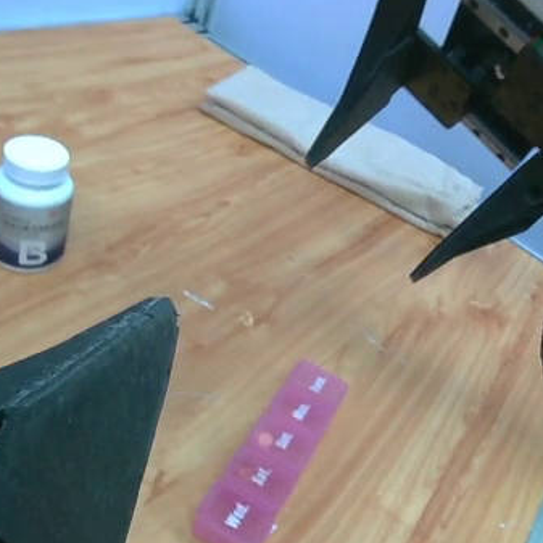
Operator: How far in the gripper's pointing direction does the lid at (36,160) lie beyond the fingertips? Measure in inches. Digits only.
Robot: 8
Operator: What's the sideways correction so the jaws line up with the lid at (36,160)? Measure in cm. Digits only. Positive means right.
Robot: -21
